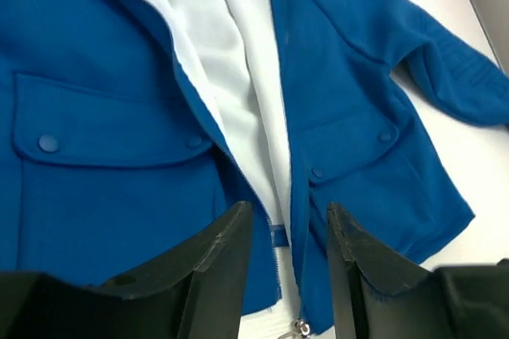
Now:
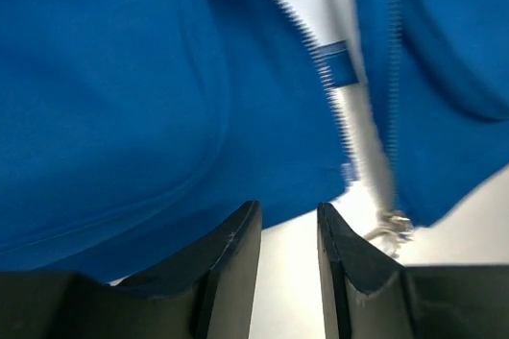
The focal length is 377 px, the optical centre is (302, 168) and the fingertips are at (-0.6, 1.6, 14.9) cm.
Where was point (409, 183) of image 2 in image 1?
[308, 304]
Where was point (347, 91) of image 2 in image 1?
[281, 250]
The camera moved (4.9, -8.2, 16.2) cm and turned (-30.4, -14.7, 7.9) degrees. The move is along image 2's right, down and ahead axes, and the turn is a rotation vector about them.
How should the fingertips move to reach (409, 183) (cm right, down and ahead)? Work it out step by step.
Same point in image 1: (308, 304)
Lens distortion: small
Corrected for the turn = (308, 304) rotated by (30.4, 14.7, -7.9) degrees = (412, 89)
Disparity in y = 89 - 183 = -94 px
Pixels from centre = 89 - 168 = -79 px
Depth = (focal length · move down - pixels from centre · move ahead) / disparity = (377 · (-8.2) - (-79) · 16.2) / (-94) = (-3091.4 - (-1279.8)) / (-94) = -1811.6 / (-94) = 19.3 cm
Right of the camera = (x - centre x) · depth / focal length = (409 - 302) · 19.3 / 377 = 5.5 cm
Down from the camera = (y - centre y) · depth / focal length = (183 - 168) · 19.3 / 377 = 0.8 cm
Offset = (right, down, depth) - fingertips = (5.5, 0.8, 19.3) - (-0.6, 1.6, 14.9) = (6.1, -0.8, 4.4) cm
Between the fingers? no
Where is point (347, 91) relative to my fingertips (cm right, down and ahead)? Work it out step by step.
Same point in image 1: (281, 250)
Lens distortion: small
Corrected for the turn = (281, 250) rotated by (30.4, 14.7, -7.9) degrees = (379, 39)
Disparity in y = 39 - 91 = -52 px
Pixels from centre = 39 - 168 = -129 px
Depth = (focal length · move down - pixels from centre · move ahead) / disparity = (377 · (-8.2) - (-129) · 16.2) / (-52) = (-3091.4 - (-2089.8)) / (-52) = -1001.6 / (-52) = 19.3 cm
Right of the camera = (x - centre x) · depth / focal length = (347 - 302) · 19.3 / 377 = 2.3 cm
Down from the camera = (y - centre y) · depth / focal length = (91 - 168) · 19.3 / 377 = -3.9 cm
Offset = (right, down, depth) - fingertips = (2.3, -3.9, 19.3) - (-0.6, 1.6, 14.9) = (2.9, -5.5, 4.4) cm
Between the fingers? no
